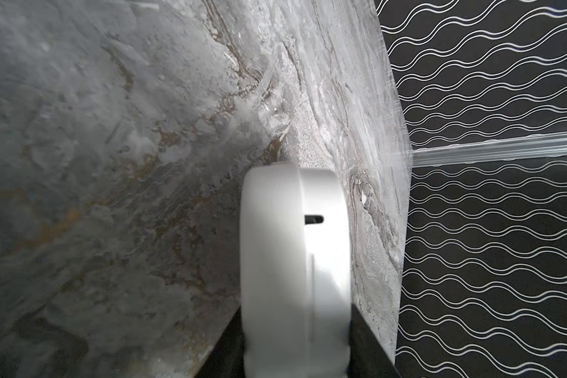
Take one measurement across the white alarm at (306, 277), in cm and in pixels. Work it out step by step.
True span: about 3.8 cm
Edge pixels: (240, 278), (350, 277)
Apparent span = sqrt((350 - 240)^2 + (278 - 277)^2) = 110 px
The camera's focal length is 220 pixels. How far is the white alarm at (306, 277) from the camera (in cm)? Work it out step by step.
Depth = focal length * true span / apparent span = 220 * 3.8 / 110 = 7.6 cm
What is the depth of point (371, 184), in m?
0.369
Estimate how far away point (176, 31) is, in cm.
11.8
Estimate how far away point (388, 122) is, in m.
0.461
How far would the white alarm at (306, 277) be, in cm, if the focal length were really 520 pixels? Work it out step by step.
Depth = focal length * true span / apparent span = 520 * 3.8 / 110 = 18.0 cm
